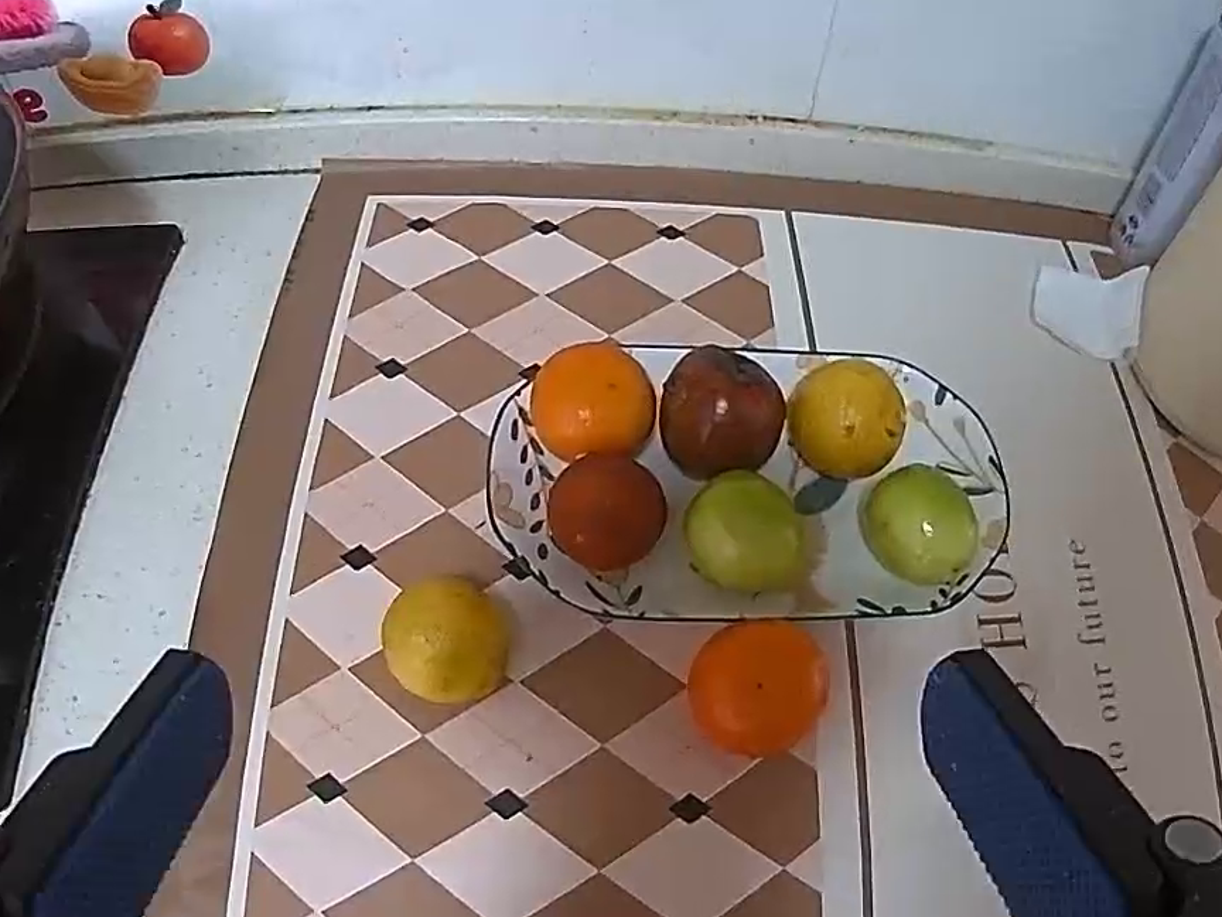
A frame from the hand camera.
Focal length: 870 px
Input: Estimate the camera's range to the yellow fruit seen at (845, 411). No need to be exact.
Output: Around 16 in
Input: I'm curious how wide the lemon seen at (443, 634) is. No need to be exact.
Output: Around 2 in
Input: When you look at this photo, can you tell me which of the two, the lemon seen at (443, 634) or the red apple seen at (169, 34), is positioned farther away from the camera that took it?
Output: The red apple
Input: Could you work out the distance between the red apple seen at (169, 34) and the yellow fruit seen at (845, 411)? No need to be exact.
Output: Around 19 in
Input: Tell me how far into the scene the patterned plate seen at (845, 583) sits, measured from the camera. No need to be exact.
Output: Around 16 in
